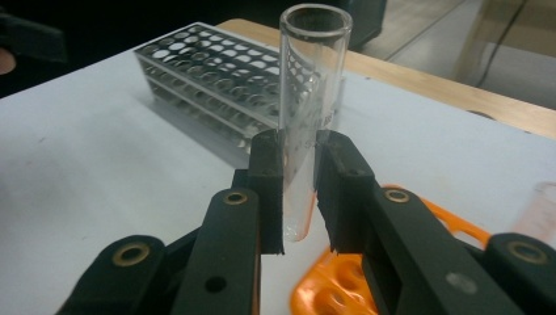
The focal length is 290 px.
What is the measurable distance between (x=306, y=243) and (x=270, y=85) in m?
0.151

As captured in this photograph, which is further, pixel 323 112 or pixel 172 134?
pixel 172 134

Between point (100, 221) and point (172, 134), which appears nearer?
point (100, 221)

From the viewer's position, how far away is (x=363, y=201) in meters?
0.079

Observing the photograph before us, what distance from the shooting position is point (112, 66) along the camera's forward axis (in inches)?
18.95

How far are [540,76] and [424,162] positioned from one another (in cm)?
198.8

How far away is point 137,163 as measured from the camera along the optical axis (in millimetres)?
316

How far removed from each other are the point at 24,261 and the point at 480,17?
1.629m

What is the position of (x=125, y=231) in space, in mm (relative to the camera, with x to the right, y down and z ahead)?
(-137, 67, 256)

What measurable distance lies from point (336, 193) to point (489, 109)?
41.9 centimetres

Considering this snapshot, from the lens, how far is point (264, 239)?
0.081m

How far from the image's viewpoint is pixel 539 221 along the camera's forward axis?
5.38 inches

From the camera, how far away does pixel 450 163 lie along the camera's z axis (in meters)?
0.295

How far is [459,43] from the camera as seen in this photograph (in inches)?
79.15

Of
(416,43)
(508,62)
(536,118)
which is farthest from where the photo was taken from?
(416,43)

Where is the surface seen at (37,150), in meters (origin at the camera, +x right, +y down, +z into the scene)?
(-0.288, -0.008, 0.339)

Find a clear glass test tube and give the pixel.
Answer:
[308,99]

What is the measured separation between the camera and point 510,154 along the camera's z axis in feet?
0.986
